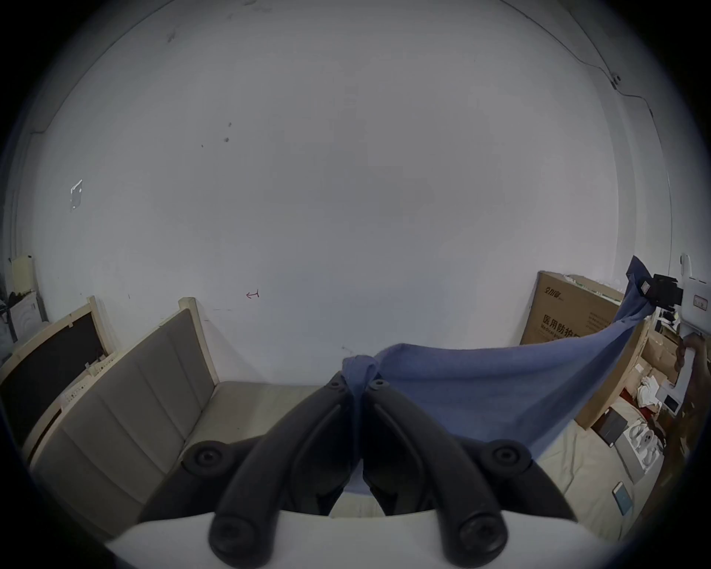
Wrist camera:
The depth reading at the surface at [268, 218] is 24 in.
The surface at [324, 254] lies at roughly 26 in from the camera.
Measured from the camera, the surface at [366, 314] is 29 in away.
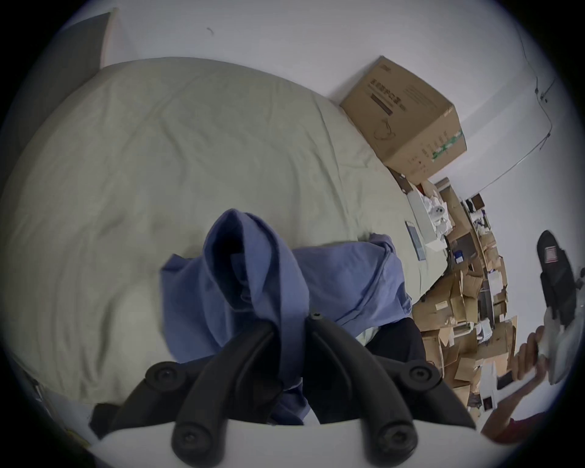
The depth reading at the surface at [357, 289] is 10 in.
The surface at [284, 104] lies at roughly 20 in from the camera.
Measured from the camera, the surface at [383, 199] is 21 in away.
